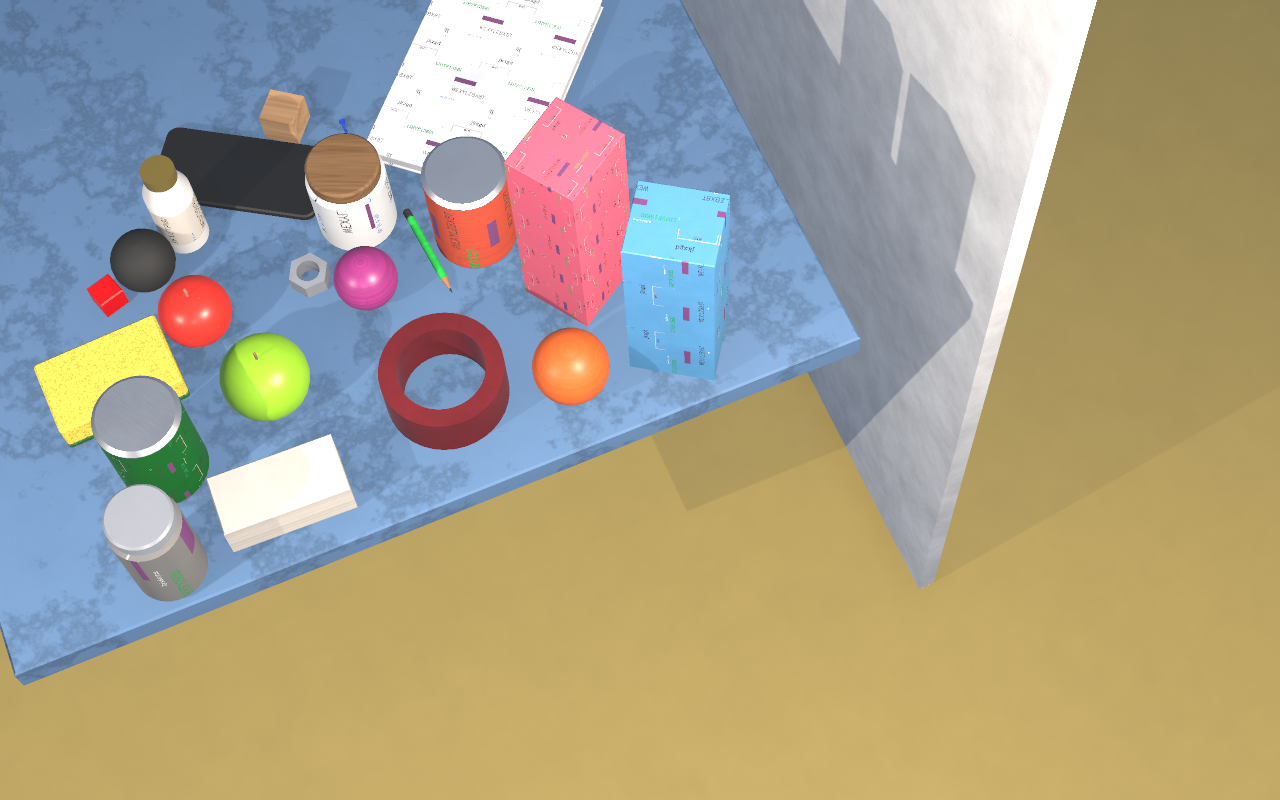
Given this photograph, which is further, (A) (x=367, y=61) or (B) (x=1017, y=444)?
(B) (x=1017, y=444)

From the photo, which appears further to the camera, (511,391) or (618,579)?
(618,579)

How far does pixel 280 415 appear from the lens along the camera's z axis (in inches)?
69.02

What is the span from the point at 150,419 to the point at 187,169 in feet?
1.040

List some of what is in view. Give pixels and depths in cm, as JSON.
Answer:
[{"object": "ball", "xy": [570, 366], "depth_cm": 172.8}, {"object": "box", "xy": [570, 209], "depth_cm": 163.5}]

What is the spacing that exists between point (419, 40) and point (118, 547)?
1.935 feet

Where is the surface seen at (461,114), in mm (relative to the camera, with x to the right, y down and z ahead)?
(-164, -263, 1897)

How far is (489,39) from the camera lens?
1932 mm

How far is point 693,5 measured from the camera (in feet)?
8.096

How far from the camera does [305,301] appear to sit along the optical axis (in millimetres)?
1835

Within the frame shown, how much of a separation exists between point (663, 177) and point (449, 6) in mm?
273

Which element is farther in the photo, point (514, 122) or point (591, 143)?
point (514, 122)

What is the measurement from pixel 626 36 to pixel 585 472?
76.9cm

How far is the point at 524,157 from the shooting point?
163.8cm

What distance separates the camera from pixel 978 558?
251.2cm

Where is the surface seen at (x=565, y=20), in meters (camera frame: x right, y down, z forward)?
(-0.070, -0.357, 1.938)

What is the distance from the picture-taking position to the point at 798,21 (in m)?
2.076

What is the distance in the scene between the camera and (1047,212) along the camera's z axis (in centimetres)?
271.6
